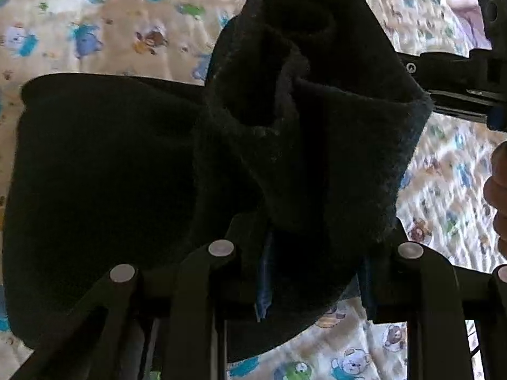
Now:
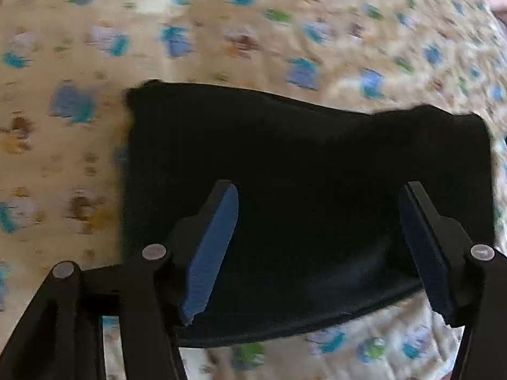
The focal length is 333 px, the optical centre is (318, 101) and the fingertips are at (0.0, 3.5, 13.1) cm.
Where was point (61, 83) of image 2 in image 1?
out of view
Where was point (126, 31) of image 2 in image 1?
[37, 31]
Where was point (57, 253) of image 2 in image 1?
out of view
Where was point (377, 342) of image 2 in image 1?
[299, 367]
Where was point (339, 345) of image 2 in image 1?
[252, 369]
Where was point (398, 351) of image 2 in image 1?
[327, 376]
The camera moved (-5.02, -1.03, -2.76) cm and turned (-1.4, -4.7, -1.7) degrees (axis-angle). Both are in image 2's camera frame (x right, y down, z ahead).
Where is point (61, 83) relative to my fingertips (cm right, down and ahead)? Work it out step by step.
In image 1: out of view, so can't triangulate
Estimated depth ≈ 18.5 cm
Right of the camera ≈ -18.3 cm
Down from the camera ≈ -1.2 cm
Offset = (right, down, depth) - fingertips = (-18.3, -1.2, 18.5) - (0.0, 3.5, 13.1) = (-18.3, -4.7, 5.4) cm
Would the fingertips close on that exact spot? no
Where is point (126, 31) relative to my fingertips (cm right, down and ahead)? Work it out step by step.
In image 1: (37, 31)
Lens distortion: too large to triangulate
Estimated depth ≈ 23.1 cm
Right of the camera ≈ -15.4 cm
Down from the camera ≈ -5.6 cm
Offset = (right, down, depth) - fingertips = (-15.4, -5.6, 23.1) - (0.0, 3.5, 13.1) = (-15.4, -9.1, 10.0) cm
Would the fingertips close on that exact spot? no
